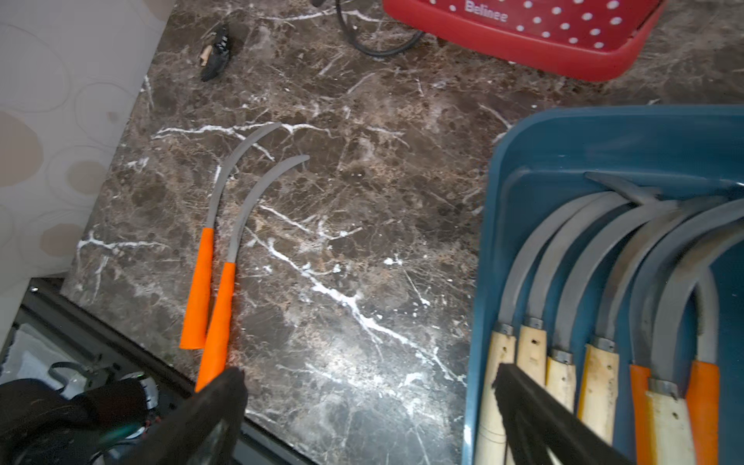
Along where the gripper points, the separation between its tips and the orange handle located at <197, 307> is 7.5 inches.
From the hand's current position, the orange handle located at <197, 307> is to the left.
